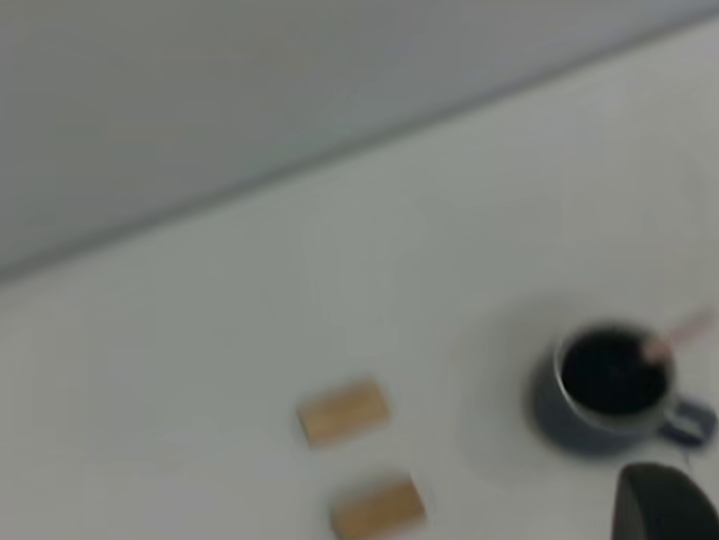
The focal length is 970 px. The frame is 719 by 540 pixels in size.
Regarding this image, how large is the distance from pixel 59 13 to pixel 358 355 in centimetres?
31.3

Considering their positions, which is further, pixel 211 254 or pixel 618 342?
pixel 211 254

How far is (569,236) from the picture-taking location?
2.493ft

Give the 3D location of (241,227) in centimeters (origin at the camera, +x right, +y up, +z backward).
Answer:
(-9.3, 3.4, -77.0)

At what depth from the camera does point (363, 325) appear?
2.406 feet

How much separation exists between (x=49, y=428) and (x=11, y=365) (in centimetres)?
6.0

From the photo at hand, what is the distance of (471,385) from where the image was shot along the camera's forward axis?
71.2 centimetres

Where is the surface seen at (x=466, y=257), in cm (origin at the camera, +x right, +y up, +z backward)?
(8.3, 1.0, -75.5)

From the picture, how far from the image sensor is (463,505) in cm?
67.6

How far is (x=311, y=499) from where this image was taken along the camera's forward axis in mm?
680

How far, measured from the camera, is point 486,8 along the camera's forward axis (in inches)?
28.35

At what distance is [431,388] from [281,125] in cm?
22.9

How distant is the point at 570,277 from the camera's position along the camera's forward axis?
2.445 ft

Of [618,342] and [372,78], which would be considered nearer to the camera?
[618,342]

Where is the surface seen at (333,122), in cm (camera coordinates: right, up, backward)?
(-2.0, 11.5, -76.3)

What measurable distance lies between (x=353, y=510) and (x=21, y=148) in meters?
0.327

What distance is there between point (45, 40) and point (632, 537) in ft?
1.774

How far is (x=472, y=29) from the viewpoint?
0.734 meters

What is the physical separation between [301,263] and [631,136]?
288mm

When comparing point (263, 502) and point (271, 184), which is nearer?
point (263, 502)

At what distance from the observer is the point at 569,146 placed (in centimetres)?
79.3
